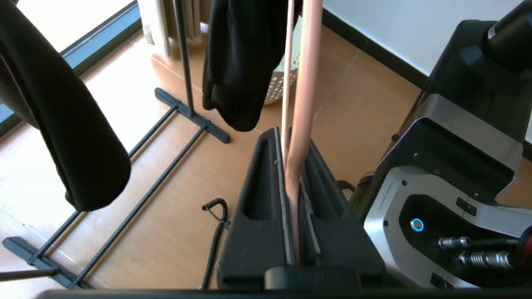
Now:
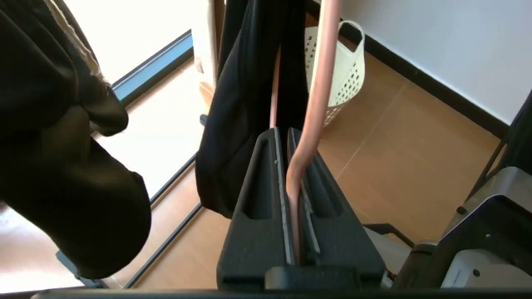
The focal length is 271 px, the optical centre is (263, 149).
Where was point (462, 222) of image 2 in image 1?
[395, 146]
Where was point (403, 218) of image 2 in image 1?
[358, 178]
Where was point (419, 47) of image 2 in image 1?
[368, 16]
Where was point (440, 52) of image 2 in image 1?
[387, 21]
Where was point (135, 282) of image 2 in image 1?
[97, 262]
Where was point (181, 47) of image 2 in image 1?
[128, 19]
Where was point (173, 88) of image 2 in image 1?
[123, 62]
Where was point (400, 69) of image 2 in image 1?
[351, 39]
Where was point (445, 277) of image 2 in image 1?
[380, 190]
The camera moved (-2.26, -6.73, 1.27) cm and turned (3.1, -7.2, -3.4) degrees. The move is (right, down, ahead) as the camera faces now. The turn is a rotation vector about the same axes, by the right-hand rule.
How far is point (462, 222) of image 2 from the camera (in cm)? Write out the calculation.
In image 1: (395, 146)
Lens distortion: small
Without the rotation = (395, 146) rotated by (-3.1, 7.2, 3.4) degrees = (440, 170)
Shift in y = 170 - 222 = -52 px
Pixels from centre = 170 - 149 = 21 px
Depth = (focal length * move down - pixels from centre * move ahead) / shift = (271 * (-6.73) - 21 * 1.27) / (-52) = (-1823.83 - 26.67) / (-52) = -1850.5 / (-52) = 35.6 cm
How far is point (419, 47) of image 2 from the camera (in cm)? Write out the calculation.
In image 1: (368, 16)
Lens distortion: small
Without the rotation = (368, 16) rotated by (-3.1, 7.2, 3.4) degrees = (414, 34)
Shift in y = 34 - 47 = -13 px
Pixels from centre = 34 - 149 = -115 px
Depth = (focal length * move down - pixels from centre * move ahead) / shift = (271 * (-6.73) - (-115) * 1.27) / (-13) = (-1823.83 - (-146.05)) / (-13) = -1677.78 / (-13) = 129.1 cm
